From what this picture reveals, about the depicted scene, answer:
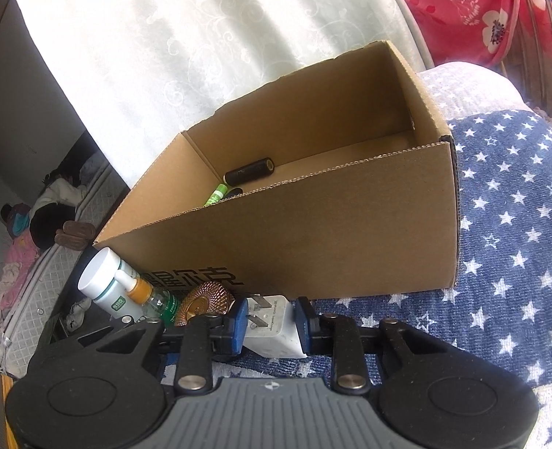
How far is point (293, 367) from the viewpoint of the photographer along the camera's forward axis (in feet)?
0.550

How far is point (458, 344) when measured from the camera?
0.401 ft

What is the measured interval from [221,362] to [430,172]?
0.198m

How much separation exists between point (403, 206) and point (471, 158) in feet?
0.562

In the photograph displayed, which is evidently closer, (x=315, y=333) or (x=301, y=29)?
(x=315, y=333)

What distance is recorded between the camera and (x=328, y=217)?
12.6 cm

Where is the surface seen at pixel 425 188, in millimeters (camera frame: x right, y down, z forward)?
(61, -15, 99)

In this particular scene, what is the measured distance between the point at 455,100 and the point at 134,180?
52.6cm

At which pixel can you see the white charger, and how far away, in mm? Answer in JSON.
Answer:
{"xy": [274, 328], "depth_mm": 131}

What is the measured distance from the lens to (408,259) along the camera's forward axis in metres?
0.136

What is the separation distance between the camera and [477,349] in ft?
0.371

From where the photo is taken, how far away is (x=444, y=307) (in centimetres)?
14.3

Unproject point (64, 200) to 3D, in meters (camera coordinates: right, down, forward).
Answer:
(-1.490, -0.190, 1.505)

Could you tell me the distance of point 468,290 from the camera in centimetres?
14.1

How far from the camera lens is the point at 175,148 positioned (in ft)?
1.147

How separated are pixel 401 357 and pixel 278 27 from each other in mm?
928

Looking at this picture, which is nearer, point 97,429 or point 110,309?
point 97,429

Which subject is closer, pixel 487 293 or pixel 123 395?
pixel 123 395
